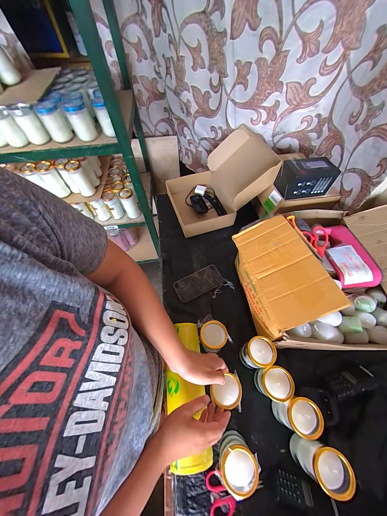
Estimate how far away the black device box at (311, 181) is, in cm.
59.7
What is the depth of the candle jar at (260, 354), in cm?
47.3
